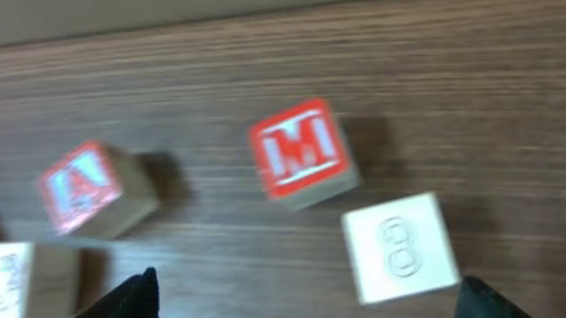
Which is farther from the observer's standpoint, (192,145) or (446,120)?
(192,145)

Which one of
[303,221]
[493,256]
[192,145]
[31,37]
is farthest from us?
[31,37]

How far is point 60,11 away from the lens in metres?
0.24

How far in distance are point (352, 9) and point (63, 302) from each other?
0.18m

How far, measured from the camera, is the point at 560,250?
174 millimetres

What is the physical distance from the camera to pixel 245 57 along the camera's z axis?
0.23 metres

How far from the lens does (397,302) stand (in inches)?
7.36

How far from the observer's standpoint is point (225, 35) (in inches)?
9.26

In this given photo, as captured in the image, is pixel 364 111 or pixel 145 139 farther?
pixel 145 139

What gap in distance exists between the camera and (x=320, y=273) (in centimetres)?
19.7

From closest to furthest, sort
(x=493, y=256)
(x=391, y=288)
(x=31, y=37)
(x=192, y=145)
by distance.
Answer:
(x=391, y=288), (x=493, y=256), (x=192, y=145), (x=31, y=37)

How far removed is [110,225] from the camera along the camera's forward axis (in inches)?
8.41

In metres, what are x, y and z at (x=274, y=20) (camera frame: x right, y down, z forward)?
(-0.004, -0.065, 0.229)

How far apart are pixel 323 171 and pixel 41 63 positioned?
7.02 inches

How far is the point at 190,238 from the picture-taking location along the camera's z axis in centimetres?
21.7

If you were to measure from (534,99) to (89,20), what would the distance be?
21.0cm

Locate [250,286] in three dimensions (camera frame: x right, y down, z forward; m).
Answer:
(-0.013, 0.051, 0.205)

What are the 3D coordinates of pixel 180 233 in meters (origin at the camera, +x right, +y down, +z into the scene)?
(-0.044, 0.032, 0.219)

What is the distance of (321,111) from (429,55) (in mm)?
61

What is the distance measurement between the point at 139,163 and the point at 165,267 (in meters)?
0.05

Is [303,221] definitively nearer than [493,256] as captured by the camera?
No

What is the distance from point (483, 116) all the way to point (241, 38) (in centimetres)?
11.5

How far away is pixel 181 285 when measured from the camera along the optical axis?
0.21m
